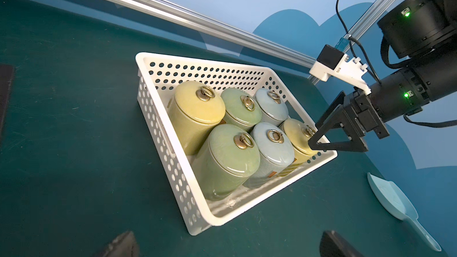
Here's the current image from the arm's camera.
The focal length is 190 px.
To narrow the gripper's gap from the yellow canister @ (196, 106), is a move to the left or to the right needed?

Left

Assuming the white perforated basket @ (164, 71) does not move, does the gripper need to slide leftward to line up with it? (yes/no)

Yes

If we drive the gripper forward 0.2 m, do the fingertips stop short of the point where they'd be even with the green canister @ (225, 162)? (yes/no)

No

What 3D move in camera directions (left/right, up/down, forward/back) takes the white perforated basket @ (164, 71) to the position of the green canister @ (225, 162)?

Right: 0.104 m / down: 0.126 m / back: 0.090 m

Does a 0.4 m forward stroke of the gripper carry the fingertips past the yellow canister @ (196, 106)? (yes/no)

Yes

